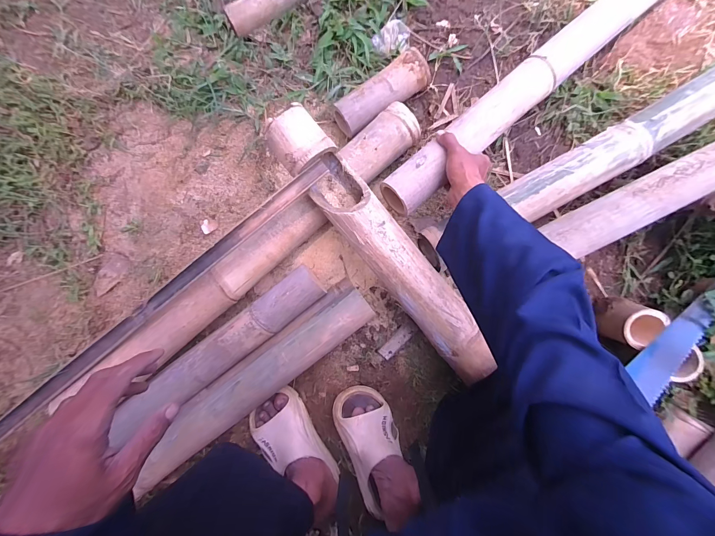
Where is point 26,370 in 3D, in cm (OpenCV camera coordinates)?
(-72.4, 22.4, 68.4)

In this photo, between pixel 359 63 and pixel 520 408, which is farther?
pixel 359 63

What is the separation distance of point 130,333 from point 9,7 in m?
0.731

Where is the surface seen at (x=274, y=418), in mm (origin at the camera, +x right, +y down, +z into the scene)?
(-164, 299, 623)

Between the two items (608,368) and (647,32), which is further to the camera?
(647,32)

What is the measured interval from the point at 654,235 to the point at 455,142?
506 mm

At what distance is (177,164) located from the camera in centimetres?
66.9

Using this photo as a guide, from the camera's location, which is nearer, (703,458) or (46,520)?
(46,520)

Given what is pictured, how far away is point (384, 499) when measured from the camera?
1.779 feet

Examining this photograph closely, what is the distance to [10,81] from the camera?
2.132 feet

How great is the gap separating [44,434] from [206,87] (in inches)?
25.84

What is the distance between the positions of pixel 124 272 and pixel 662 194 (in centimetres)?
101.0

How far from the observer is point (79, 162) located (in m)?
0.652

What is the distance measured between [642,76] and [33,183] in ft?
4.202

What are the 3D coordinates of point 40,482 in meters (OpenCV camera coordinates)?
(-0.217, 0.147, 0.214)

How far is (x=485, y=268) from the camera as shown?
0.388m

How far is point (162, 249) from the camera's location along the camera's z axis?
0.674 meters

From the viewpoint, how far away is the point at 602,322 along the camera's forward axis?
628mm

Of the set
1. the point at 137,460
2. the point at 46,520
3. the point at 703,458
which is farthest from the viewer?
the point at 703,458

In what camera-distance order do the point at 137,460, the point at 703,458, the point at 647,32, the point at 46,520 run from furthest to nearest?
the point at 647,32
the point at 703,458
the point at 137,460
the point at 46,520

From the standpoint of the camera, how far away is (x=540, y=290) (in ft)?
1.073

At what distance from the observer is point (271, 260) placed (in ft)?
1.979

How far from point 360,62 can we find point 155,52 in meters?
0.436
